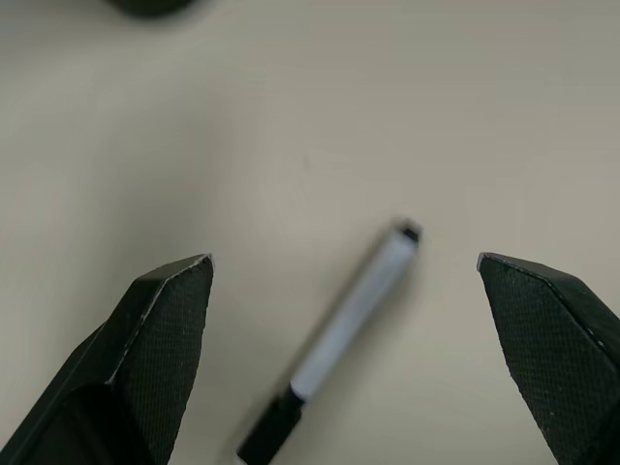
Operator: Where along the depth axis is the spot at (142,293), counting from the camera?
Robot: Roughly 71 mm from the viewpoint.
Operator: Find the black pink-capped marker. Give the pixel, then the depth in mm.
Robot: No black pink-capped marker in view, so I can't say.
Operator: Going by depth from the camera, is the spot at (330,301) the nearer one relative to the spot at (509,296)? (yes/no)
Robot: no
Operator: the depth at the white marker at (354,314)?
Robot: Looks like 127 mm.
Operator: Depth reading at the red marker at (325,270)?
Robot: This photo doesn't show any red marker.
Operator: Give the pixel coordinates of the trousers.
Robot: I don't see any trousers in this image.
